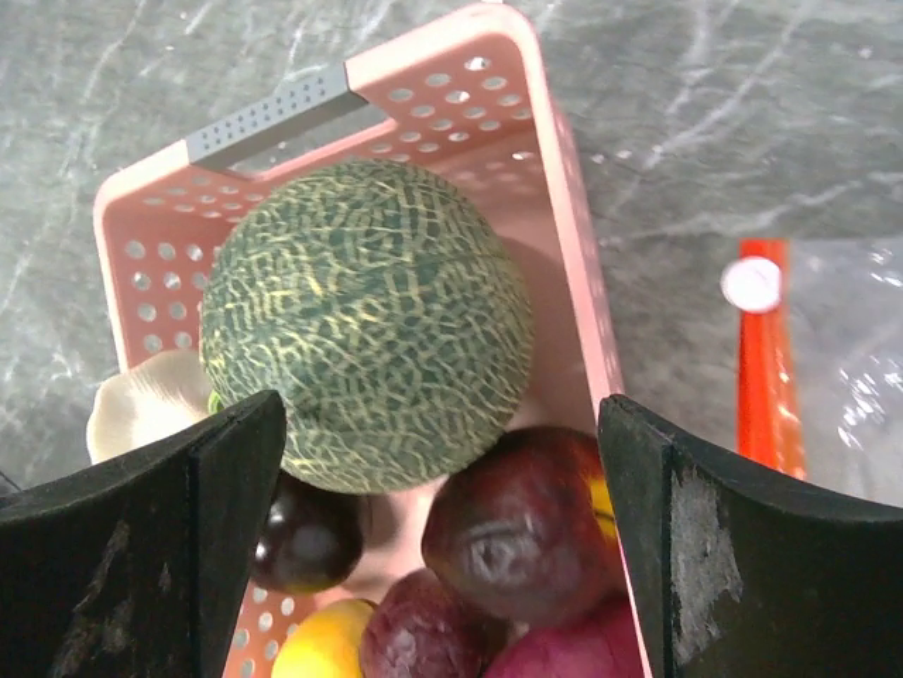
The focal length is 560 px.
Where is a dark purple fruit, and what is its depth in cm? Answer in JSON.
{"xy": [425, 632], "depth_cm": 23.3}
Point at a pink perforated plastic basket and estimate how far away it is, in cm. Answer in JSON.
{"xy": [459, 88], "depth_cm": 19.5}
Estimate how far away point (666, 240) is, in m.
0.227
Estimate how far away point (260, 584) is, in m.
0.251
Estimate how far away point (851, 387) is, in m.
0.204
